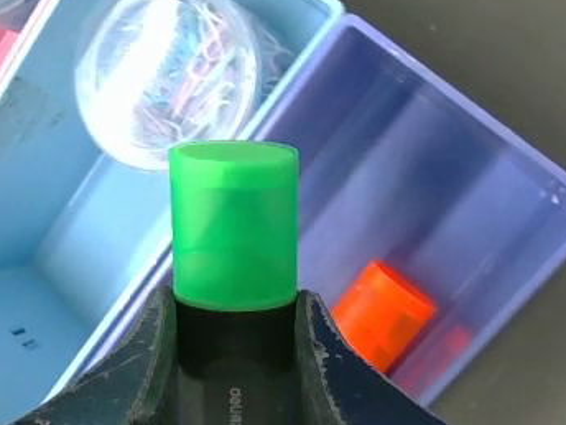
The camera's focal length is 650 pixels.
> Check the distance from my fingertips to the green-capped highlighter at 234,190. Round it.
4 cm
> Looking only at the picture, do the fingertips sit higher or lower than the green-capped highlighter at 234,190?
lower
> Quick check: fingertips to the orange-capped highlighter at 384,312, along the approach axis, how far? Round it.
3 cm
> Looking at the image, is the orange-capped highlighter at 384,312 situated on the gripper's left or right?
right
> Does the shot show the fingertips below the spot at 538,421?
no
